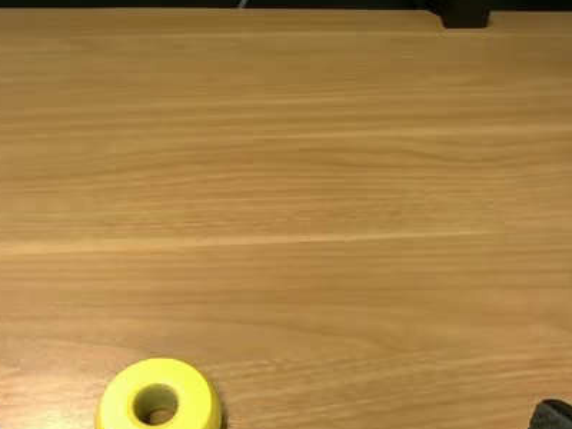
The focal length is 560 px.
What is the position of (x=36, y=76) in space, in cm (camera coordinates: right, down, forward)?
(-20.1, -11.1, 44.5)

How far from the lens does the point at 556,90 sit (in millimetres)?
486

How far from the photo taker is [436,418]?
0.236 meters

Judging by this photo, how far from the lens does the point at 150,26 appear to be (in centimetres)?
53.5

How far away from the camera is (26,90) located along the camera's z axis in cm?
42.8

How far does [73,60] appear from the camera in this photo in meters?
0.472

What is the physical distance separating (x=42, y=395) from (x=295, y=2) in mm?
550

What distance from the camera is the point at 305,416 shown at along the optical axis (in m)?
0.232

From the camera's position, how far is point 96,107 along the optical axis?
1.358 feet

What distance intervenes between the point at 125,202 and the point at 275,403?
16.0cm

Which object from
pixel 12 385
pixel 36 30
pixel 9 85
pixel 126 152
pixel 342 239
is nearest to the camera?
pixel 12 385

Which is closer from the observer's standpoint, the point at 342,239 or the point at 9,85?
the point at 342,239

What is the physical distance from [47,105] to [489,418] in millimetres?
360

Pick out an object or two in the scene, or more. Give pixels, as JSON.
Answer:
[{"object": "yellow ring", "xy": [160, 419]}]

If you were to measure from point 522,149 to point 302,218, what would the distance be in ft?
0.599

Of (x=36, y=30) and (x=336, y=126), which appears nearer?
(x=336, y=126)

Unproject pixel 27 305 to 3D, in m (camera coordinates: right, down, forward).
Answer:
(-0.126, 0.044, 0.265)

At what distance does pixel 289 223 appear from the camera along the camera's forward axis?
32.7cm
